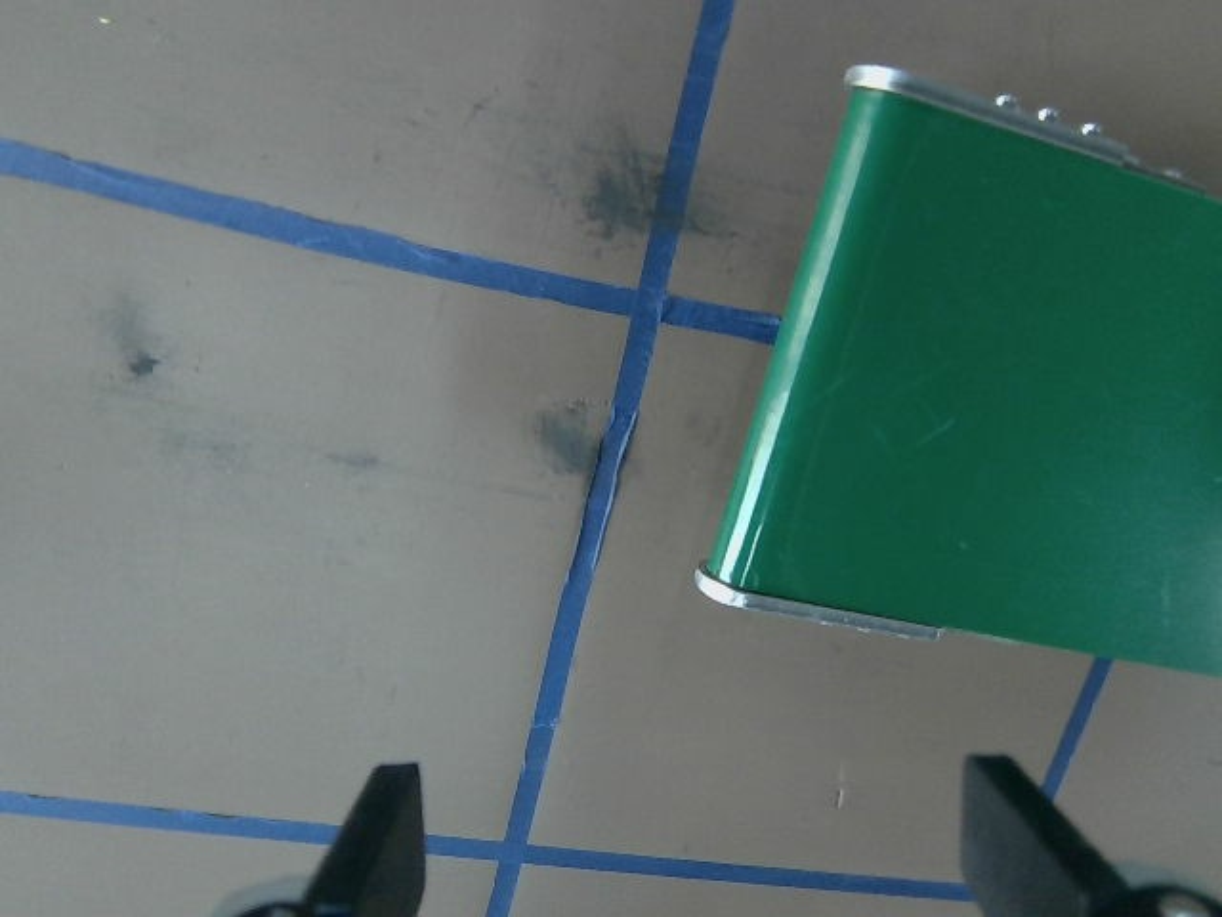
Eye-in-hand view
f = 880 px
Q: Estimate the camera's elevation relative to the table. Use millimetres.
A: It's 319 mm up.
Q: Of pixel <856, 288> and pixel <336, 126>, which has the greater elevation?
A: Pixel <856, 288> is higher.
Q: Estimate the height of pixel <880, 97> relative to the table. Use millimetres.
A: Its height is 70 mm.
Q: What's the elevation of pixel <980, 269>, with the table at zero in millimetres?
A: Its height is 71 mm.
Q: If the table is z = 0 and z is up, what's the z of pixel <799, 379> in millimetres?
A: It's 70 mm up.
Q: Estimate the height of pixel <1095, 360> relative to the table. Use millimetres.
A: It's 70 mm up.
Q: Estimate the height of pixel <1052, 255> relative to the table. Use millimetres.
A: It's 70 mm up.
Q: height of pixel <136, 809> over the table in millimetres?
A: Its height is 0 mm.
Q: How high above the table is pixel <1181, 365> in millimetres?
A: It's 70 mm up.
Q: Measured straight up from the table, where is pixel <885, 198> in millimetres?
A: It's 71 mm up.
